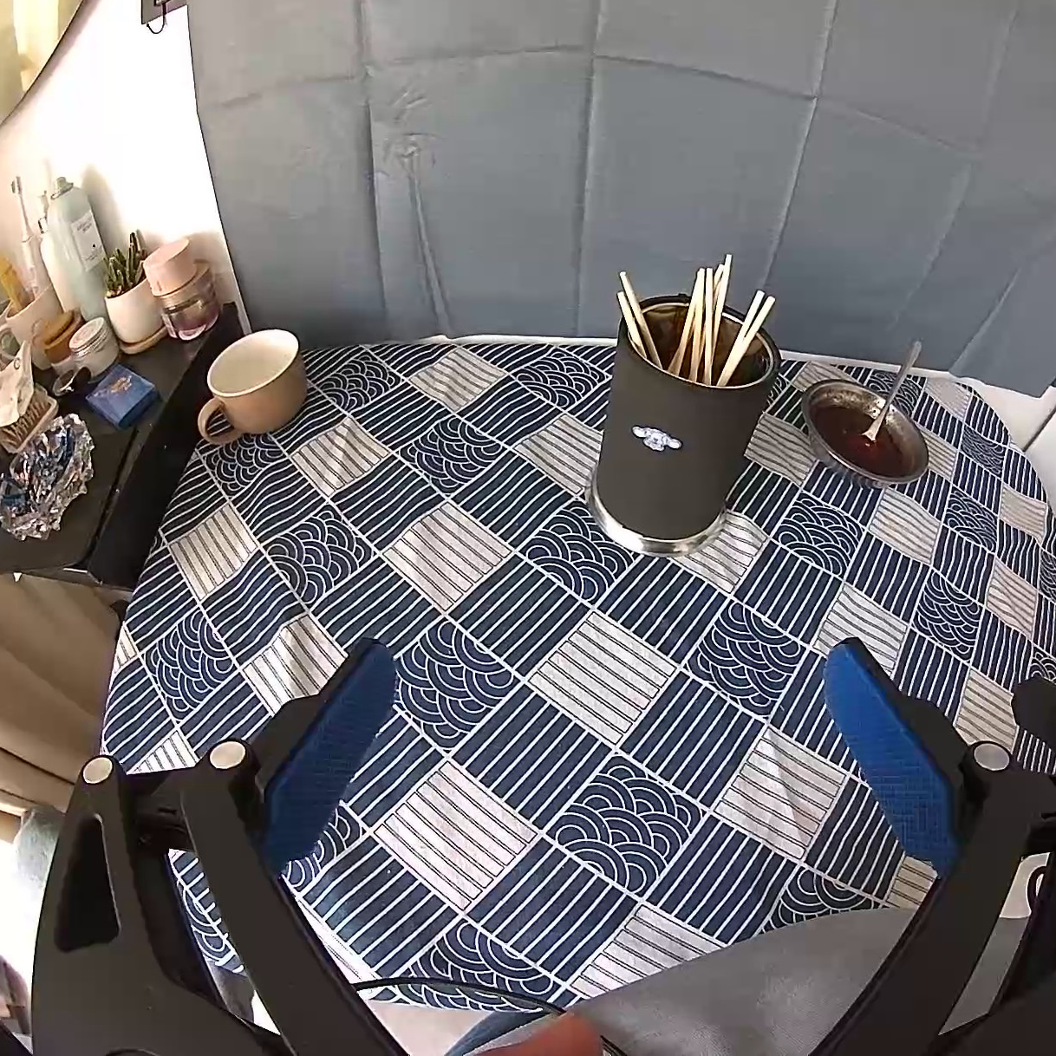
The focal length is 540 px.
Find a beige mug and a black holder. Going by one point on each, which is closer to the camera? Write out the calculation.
Beige mug: at (259, 388), depth ≈ 39.4 cm
Black holder: at (674, 443), depth ≈ 33.4 cm
Comparison: 33.4 < 39.4
Closer to the camera: black holder
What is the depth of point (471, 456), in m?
0.461
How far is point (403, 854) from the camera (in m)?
0.253
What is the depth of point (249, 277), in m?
0.454
